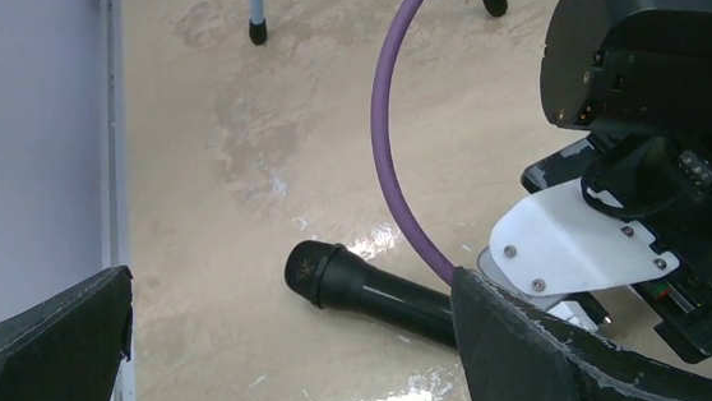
Operator check: the black microphone at x=369, y=289 left or right of TCP? Tell me briefly.
The black microphone at x=369, y=289 lies to the gripper's right.
what's the forward distance to the black microphone at x=369, y=289 from the fingertips along the gripper's axis
Use a full sentence.
Counting only the direction the gripper points, the black microphone at x=369, y=289 is ahead of the jaw tips by 4.8 inches.
